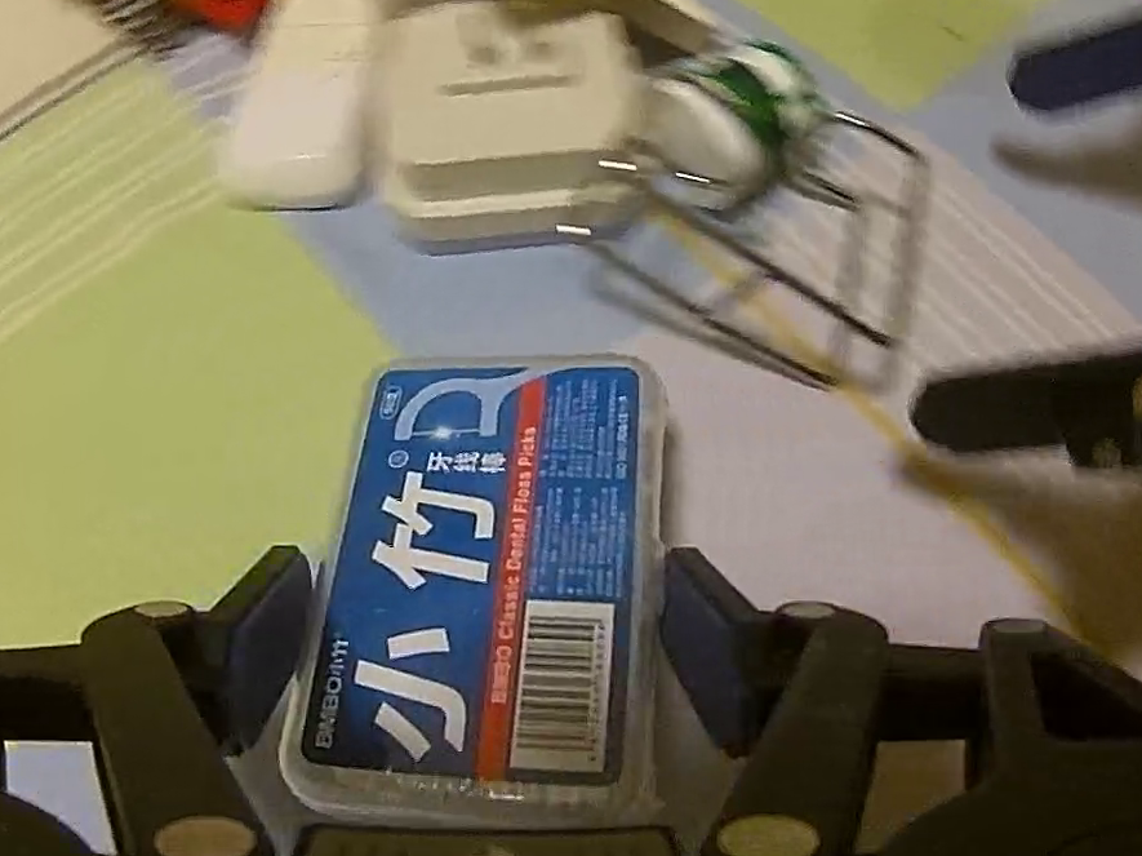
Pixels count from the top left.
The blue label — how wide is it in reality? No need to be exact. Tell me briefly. Close to 2 inches.
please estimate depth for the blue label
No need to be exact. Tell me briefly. Around 6 inches.
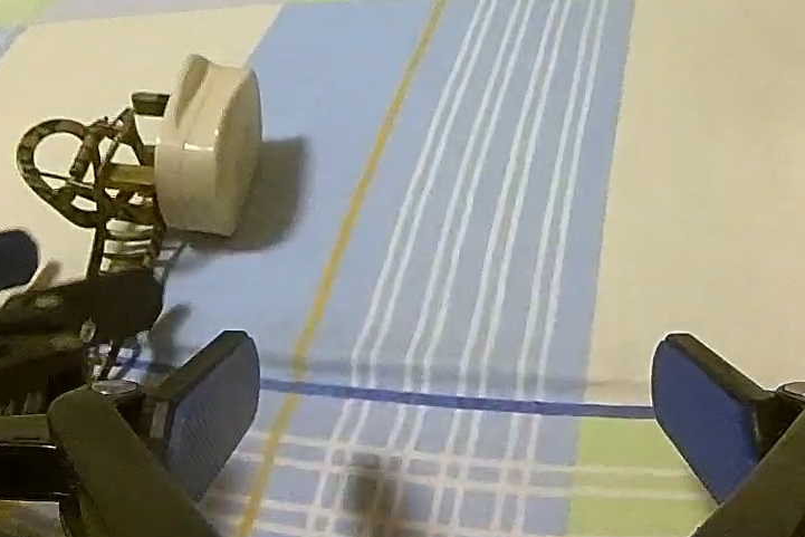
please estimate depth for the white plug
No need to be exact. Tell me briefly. Around 9 inches.
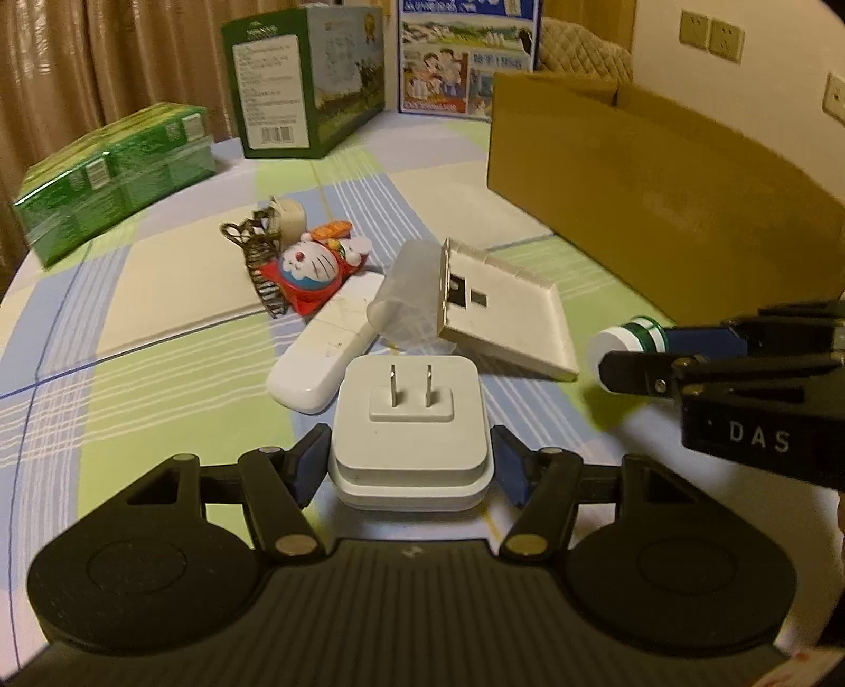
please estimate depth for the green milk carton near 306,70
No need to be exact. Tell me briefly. Around 14 inches.
